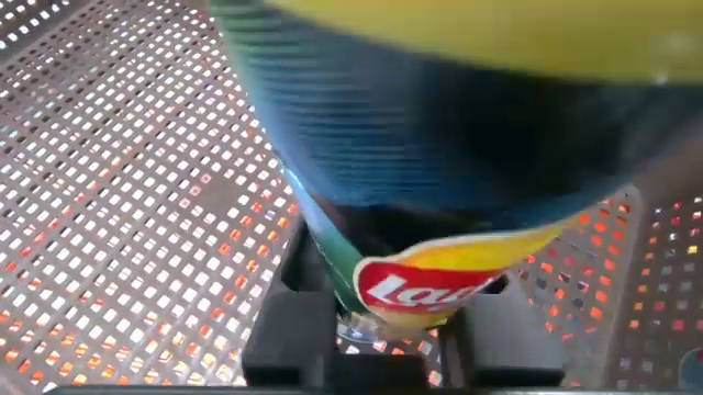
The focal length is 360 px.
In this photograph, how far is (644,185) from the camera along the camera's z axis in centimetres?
23.2

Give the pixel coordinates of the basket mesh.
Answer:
[110,219]

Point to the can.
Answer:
(441, 143)

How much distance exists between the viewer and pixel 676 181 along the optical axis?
0.712 ft

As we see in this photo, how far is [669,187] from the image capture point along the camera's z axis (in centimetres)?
22.0
